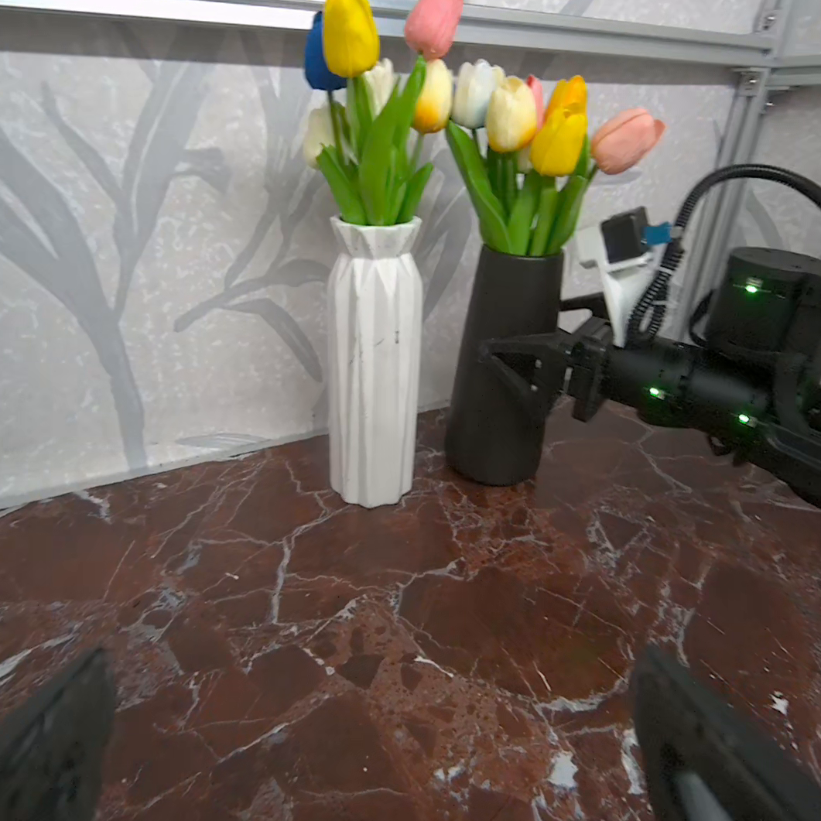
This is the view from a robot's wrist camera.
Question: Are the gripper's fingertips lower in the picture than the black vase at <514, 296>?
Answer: yes

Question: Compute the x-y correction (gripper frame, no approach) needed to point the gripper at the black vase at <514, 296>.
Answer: right: 12.6 cm, then down: 5.1 cm

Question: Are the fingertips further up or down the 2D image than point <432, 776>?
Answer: up

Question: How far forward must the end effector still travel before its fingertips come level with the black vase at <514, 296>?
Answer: about 35.9 cm

